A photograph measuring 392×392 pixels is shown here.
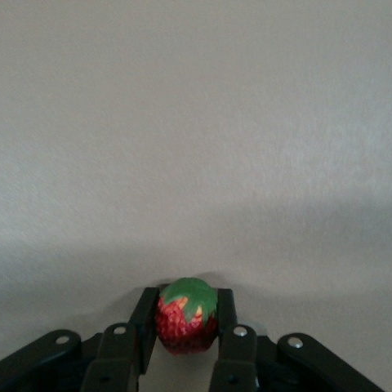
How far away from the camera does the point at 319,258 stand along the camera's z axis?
0.533ft

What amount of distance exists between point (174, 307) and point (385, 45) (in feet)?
0.581

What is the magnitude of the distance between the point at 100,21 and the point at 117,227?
0.109 metres

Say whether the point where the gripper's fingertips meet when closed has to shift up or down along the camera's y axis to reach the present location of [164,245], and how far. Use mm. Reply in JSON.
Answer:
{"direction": "up", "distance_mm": 39}

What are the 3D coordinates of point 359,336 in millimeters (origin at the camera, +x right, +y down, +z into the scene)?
(85, 73, 160)

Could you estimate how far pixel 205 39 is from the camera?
16.9 centimetres

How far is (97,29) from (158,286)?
0.138 metres

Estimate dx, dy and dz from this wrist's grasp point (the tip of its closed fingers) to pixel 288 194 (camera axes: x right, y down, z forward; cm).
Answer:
(5.3, -6.5, 0.1)

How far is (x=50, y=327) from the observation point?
15.7 cm

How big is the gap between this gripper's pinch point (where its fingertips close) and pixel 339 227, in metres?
0.093

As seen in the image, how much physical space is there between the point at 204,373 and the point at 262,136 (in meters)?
0.124

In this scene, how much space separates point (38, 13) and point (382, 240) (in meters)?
0.217

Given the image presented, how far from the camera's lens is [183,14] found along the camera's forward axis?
0.169 m

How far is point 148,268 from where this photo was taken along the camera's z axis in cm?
16.0

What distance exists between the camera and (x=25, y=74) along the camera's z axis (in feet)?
0.542

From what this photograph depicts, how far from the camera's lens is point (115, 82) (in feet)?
0.545

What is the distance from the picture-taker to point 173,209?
16.3 centimetres

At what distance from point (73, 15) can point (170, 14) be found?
5.0cm

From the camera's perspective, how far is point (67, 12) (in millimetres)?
168

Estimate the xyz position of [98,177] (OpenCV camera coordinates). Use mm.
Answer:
(-50, -9, 163)

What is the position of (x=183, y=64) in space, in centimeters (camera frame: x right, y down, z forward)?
(-0.7, -6.9, 16.8)

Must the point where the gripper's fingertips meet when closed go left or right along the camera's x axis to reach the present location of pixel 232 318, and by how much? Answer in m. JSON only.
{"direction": "right", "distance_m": 0.019}
